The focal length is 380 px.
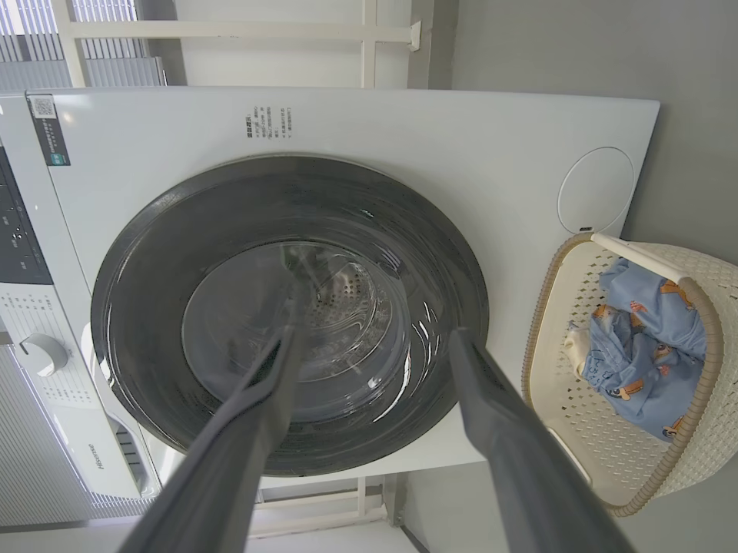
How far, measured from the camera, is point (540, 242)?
478 millimetres

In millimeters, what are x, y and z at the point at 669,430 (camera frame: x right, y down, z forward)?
(323, 166, 405)

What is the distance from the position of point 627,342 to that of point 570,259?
112 millimetres

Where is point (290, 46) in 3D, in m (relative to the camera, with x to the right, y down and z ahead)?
(-0.221, -0.651, 1.058)

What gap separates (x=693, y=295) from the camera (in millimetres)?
301

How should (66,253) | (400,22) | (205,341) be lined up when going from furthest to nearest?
(400,22) > (205,341) > (66,253)

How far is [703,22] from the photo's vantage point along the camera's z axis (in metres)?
0.385

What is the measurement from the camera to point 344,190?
1.191 ft

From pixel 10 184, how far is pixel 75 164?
73 mm

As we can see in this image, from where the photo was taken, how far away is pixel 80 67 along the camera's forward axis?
3.088ft

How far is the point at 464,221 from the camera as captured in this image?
0.447 m

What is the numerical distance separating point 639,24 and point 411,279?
43.5cm

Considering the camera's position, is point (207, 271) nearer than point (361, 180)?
No

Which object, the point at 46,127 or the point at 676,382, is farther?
the point at 676,382

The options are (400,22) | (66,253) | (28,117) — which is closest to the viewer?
(28,117)

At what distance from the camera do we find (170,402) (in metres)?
0.479

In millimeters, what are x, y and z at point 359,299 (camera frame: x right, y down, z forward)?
(-14, 30, 518)

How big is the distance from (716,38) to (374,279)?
445mm

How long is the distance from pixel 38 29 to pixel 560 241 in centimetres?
135.6

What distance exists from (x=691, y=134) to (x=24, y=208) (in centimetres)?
71.3

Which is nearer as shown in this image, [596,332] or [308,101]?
[308,101]

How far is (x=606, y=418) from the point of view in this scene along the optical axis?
501mm

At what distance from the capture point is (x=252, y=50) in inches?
41.24
